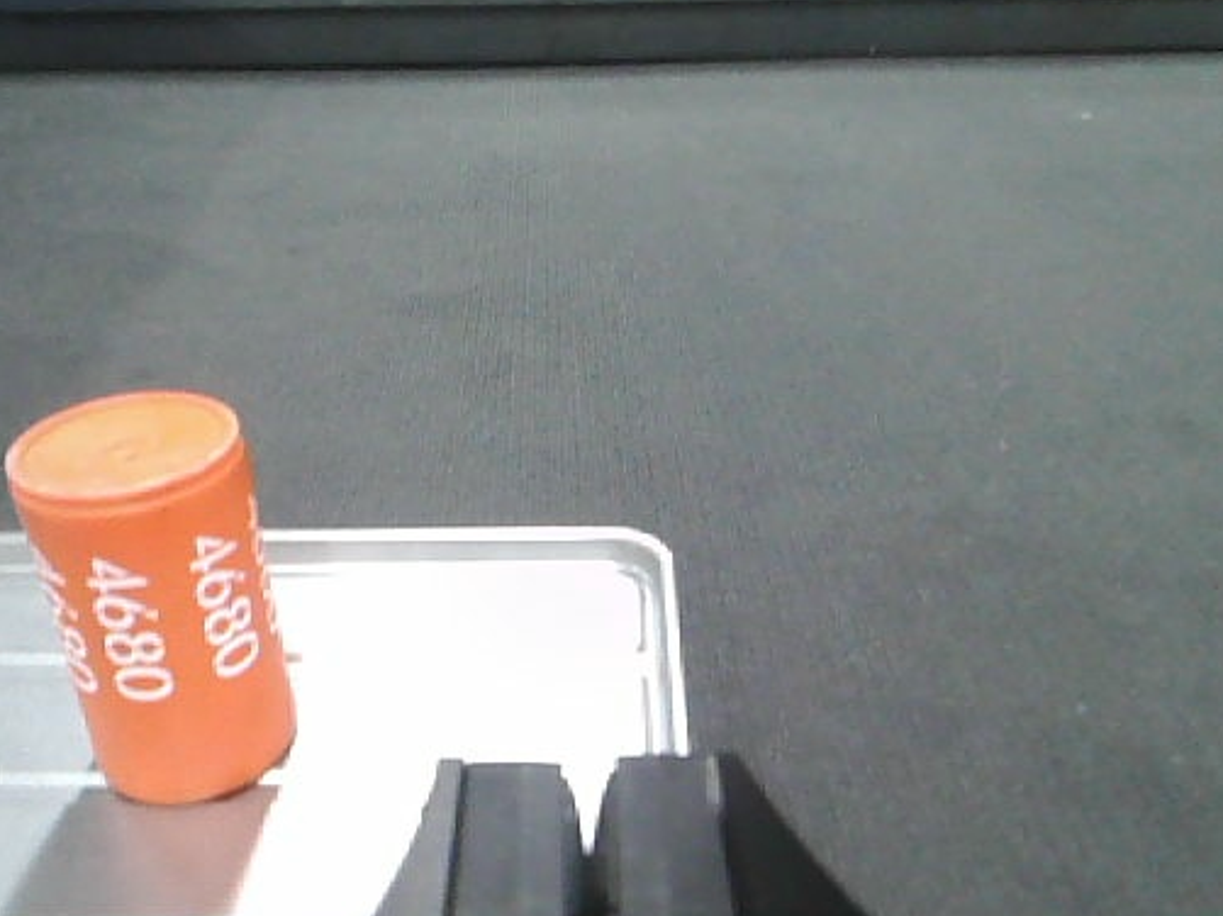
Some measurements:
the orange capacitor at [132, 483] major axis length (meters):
0.092
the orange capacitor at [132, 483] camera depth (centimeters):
24.1
